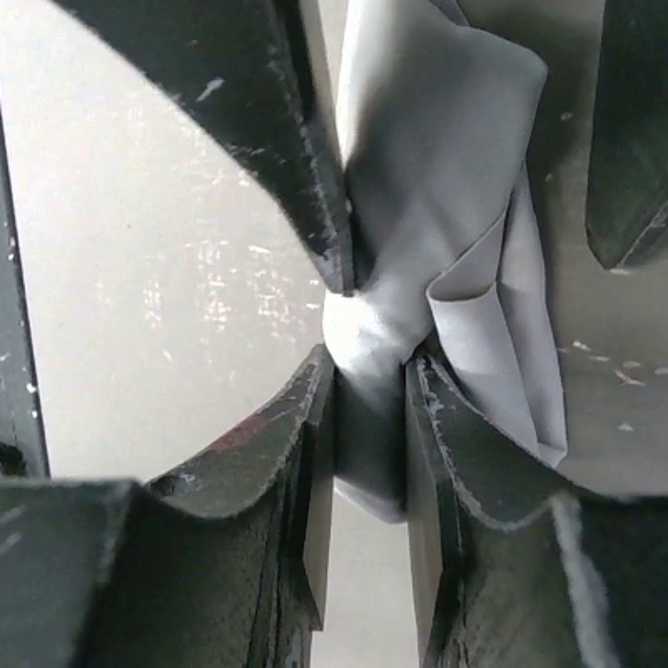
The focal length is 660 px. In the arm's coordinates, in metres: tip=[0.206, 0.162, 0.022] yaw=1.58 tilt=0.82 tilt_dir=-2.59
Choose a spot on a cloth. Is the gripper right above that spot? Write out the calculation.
Cloth: at (438, 96)
Going straight down, the gripper lands at: (403, 346)
Gap right in the image ≈ 0.017 m
Gap up in the image ≈ 0.057 m
Image right, in the arm's axes = (cos(yaw), sin(yaw)) = (cos(1.58), sin(1.58)) = (-0.009, 1.000)
Image up, in the arm's axes = (-sin(yaw), cos(yaw)) = (-1.000, -0.009)
Move = gap right × image right + gap up × image up = 0.017 × (-0.009, 1.000) + 0.057 × (-1.000, -0.009) = (-0.057, 0.016) m
Goal = tip + move = (0.206, 0.162) + (-0.057, 0.016) = (0.149, 0.178) m
Length of the move = √((-0.057)² + 0.016²) = 0.059 m
Lined up (within 0.02 m)? 0.059 ≥ 0.02, so no
